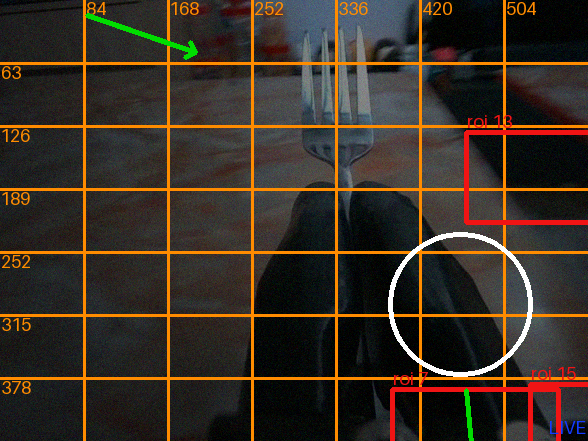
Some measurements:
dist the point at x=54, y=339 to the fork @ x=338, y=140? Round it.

approximately 21 cm

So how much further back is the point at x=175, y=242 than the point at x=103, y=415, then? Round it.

approximately 12 cm

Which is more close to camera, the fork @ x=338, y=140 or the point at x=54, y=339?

the fork @ x=338, y=140

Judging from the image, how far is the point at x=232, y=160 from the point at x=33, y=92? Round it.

approximately 72 cm

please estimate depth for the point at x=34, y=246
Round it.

approximately 30 cm

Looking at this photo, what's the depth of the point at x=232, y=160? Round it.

approximately 42 cm

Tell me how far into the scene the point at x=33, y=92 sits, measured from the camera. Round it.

approximately 85 cm

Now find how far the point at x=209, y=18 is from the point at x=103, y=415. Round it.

approximately 136 cm

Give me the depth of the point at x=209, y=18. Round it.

approximately 127 cm

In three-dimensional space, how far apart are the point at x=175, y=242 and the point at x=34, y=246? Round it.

approximately 12 cm

